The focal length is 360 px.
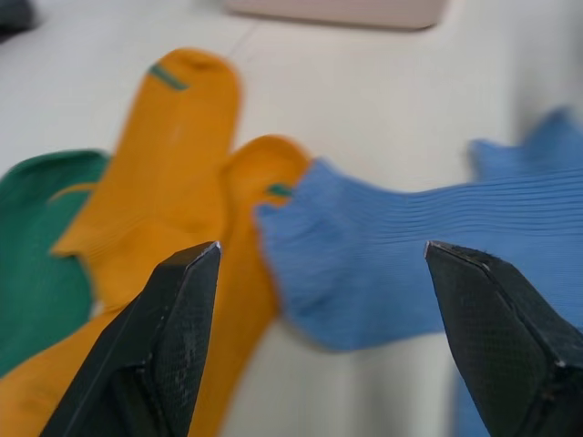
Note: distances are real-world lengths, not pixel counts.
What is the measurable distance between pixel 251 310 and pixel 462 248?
4.00 inches

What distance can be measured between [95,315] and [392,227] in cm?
15.1

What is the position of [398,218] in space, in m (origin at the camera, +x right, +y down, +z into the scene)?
(0.054, 0.001, 0.181)

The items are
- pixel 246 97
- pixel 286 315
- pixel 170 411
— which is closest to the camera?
pixel 170 411

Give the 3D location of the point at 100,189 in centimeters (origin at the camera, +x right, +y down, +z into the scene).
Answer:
(-11.1, -1.6, 21.0)

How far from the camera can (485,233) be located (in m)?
0.17

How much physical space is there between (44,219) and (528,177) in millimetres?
264

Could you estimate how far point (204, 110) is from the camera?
25.4cm

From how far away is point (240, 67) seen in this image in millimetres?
294

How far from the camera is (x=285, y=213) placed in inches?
7.20

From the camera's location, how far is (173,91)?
27.0cm

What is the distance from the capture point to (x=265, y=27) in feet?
1.09

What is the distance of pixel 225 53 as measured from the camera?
12.26 inches

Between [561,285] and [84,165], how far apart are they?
10.24 inches

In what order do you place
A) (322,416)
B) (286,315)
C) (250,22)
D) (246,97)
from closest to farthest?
(322,416), (286,315), (246,97), (250,22)

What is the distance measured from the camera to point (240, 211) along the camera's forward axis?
19.5 cm

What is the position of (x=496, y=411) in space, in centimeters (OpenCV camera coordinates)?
(4.0, 3.8, 6.9)

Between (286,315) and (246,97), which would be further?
(246,97)

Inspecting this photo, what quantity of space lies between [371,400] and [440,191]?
0.355 feet

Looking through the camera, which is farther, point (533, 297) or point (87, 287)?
point (87, 287)

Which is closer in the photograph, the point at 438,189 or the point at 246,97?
the point at 438,189

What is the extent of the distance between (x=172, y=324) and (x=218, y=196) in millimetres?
138

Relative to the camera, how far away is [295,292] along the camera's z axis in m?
0.17
